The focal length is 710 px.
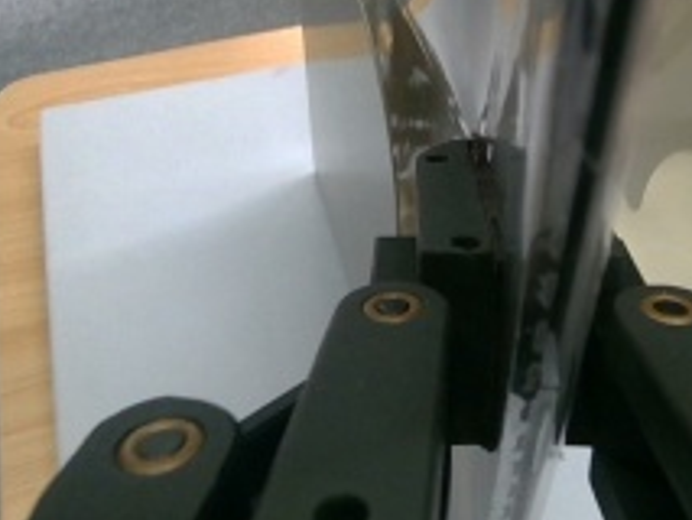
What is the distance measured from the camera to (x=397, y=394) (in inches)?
2.52

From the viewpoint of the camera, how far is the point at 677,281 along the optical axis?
30.4cm

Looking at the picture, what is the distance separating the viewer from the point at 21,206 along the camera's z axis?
36.2 cm

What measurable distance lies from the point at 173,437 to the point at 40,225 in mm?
316

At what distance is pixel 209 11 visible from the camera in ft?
4.659

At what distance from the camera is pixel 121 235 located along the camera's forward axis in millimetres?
333

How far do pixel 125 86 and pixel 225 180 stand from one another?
104mm

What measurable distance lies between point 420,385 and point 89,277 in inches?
11.09

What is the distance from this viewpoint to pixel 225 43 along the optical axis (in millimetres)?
422

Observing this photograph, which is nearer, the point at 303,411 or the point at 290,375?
the point at 303,411

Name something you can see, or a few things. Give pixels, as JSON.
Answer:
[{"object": "magazine", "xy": [537, 66]}]

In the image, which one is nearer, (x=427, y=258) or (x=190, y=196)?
(x=427, y=258)

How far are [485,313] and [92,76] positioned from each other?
0.378 meters

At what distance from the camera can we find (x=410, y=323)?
0.244 ft

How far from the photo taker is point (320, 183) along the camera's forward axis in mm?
332

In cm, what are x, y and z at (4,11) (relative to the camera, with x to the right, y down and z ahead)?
(-65.5, -48.5, 142.6)

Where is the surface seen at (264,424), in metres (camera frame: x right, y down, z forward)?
(-0.008, 0.016, 0.073)

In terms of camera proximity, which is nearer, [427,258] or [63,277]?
[427,258]
